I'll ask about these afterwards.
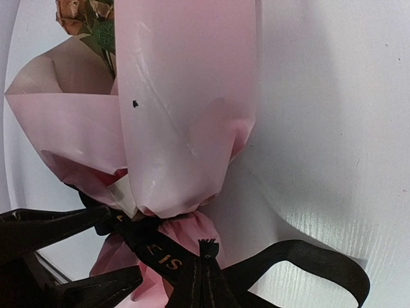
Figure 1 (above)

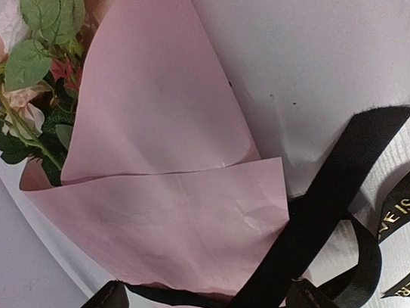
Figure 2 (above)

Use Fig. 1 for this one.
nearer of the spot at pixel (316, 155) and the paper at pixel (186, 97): paper at pixel (186, 97)
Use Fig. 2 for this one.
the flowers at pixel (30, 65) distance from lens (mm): 149
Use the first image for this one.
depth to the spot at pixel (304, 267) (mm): 139
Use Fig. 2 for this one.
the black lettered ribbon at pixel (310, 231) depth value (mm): 128
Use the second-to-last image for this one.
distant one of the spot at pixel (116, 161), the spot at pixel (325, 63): spot at pixel (325, 63)
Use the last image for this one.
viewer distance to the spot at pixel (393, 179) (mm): 119
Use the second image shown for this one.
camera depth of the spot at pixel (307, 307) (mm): 77
